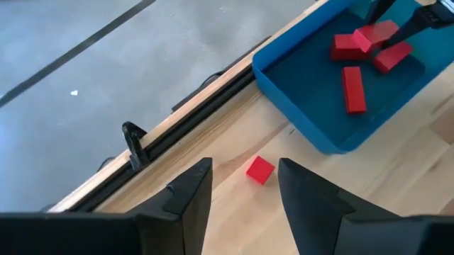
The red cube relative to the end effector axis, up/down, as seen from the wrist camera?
Down: 10.5 cm.
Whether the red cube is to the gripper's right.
Yes.
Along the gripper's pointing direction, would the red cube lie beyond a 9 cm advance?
Yes.
